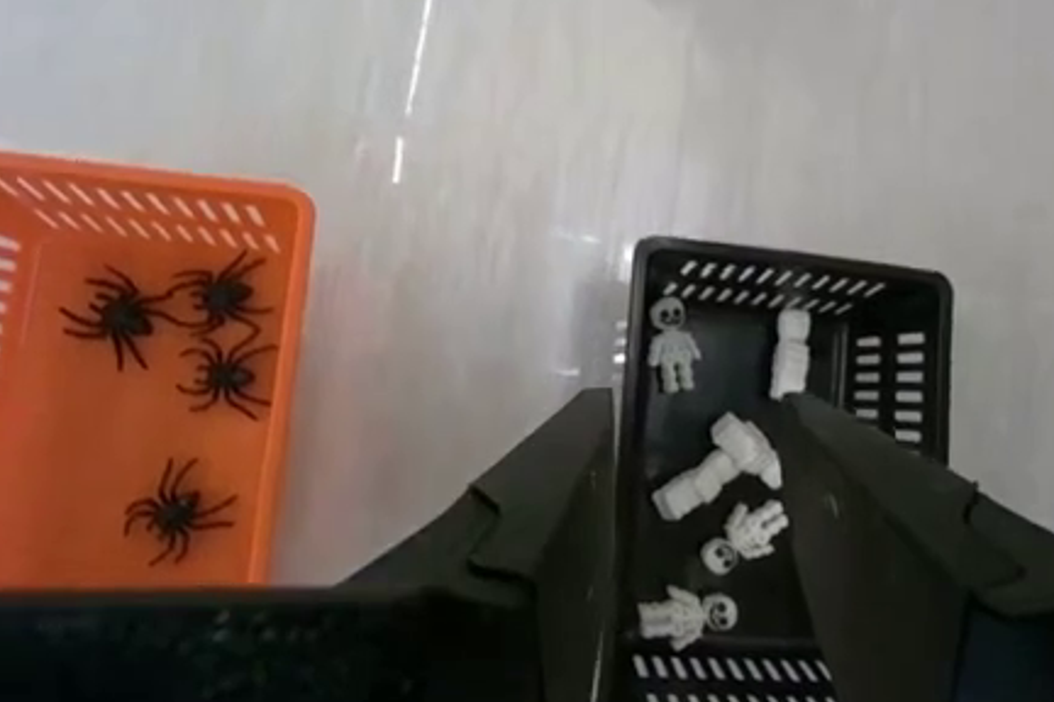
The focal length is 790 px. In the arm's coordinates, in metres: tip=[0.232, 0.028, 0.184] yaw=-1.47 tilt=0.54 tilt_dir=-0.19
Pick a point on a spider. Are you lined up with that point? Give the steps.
Spider: pixel (169, 510)
Where the gripper would land: (572, 423)
Offset right in the picture ≈ -0.136 m
Offset up in the picture ≈ -0.029 m
Picture right, in the arm's axes = (cos(yaw), sin(yaw)) = (cos(-1.47), sin(-1.47)) = (0.101, -0.995)
Picture up, in the arm's axes = (-sin(yaw), cos(yaw)) = (0.995, 0.101)
Move = offset right × picture right + offset up × picture up = -0.136 × (0.101, -0.995) + (-0.029) × (0.995, 0.101) = (-0.043, 0.132) m
New position = tip + move = (0.232, 0.028) + (-0.043, 0.132) = (0.189, 0.160) m
Distance to move = √((-0.043)² + 0.132²) = 0.139 m
Lined up (within 0.02 m)? 0.139 ≥ 0.02, so no
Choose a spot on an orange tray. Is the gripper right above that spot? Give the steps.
Orange tray: pixel (13, 437)
Where the gripper would land: (572, 423)
Offset right in the picture ≈ -0.183 m
Offset up in the picture ≈ -0.006 m
Picture right, in the arm's axes = (cos(yaw), sin(yaw)) = (cos(-1.47), sin(-1.47)) = (0.101, -0.995)
Picture up, in the arm's axes = (-sin(yaw), cos(yaw)) = (0.995, 0.101)
Move = offset right × picture right + offset up × picture up = -0.183 × (0.101, -0.995) + (-0.006) × (0.995, 0.101) = (-0.024, 0.181) m
New position = tip + move = (0.232, 0.028) + (-0.024, 0.181) = (0.208, 0.209) m
Distance to move = √((-0.024)² + 0.181²) = 0.183 m
Lined up (within 0.02 m)? 0.183 ≥ 0.02, so no
